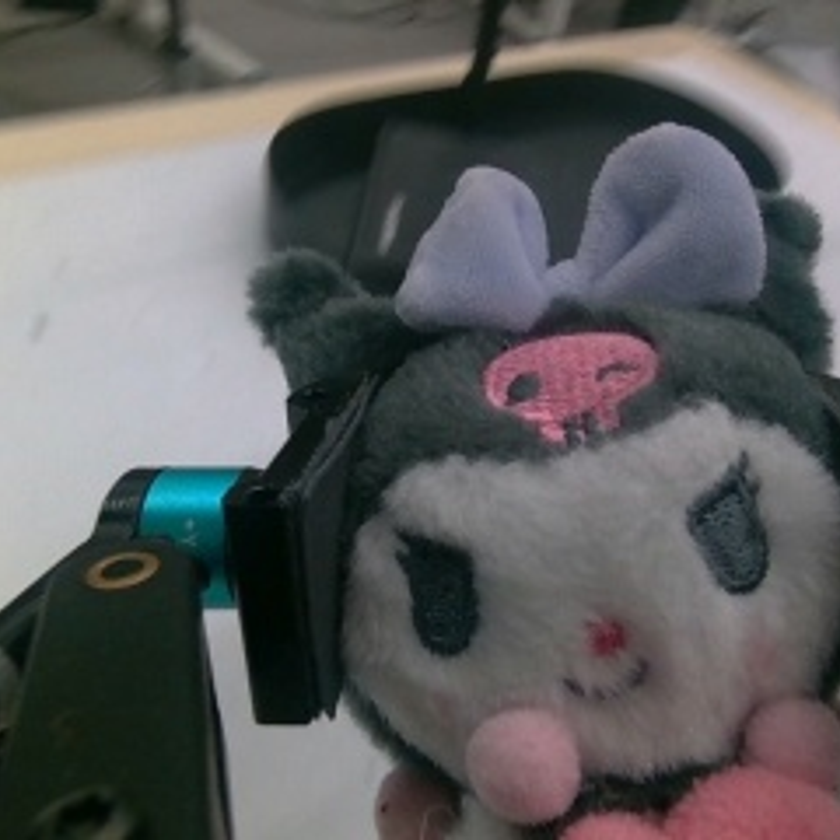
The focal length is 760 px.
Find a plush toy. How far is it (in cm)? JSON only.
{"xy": [600, 547], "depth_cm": 7.7}
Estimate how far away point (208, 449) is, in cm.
24.3
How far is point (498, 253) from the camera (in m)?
0.10
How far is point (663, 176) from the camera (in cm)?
10.1
